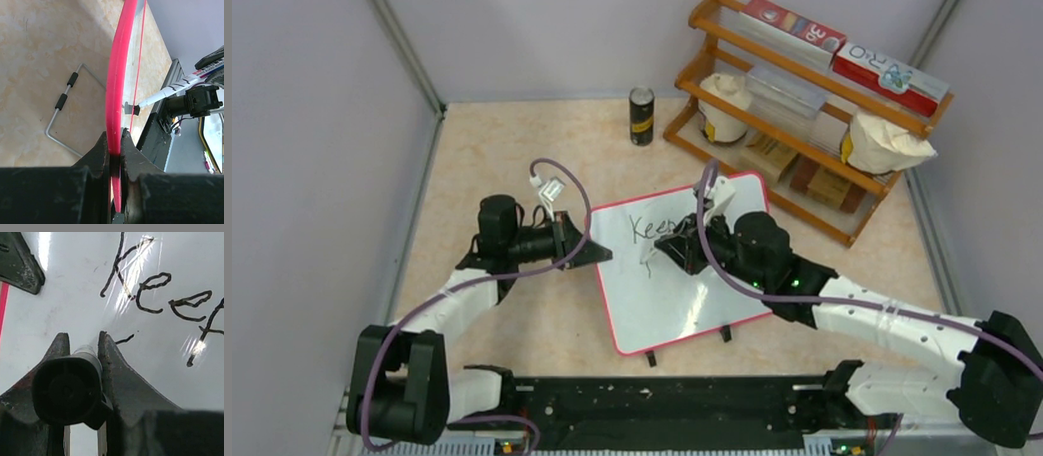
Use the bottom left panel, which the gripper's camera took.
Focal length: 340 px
How far should the jaws open to grab the marker seen at (70, 392)? Use millimeters.
16
